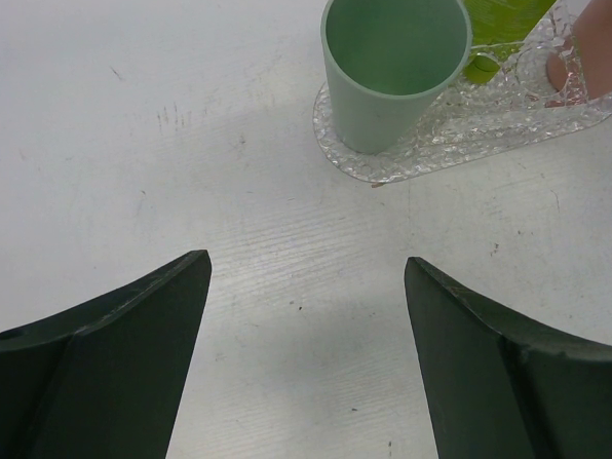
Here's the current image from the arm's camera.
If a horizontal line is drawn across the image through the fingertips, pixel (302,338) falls below it.
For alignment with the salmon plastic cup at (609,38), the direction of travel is right.
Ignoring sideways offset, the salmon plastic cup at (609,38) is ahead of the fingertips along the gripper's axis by 203mm.
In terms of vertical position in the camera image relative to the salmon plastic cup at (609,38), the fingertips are further down.
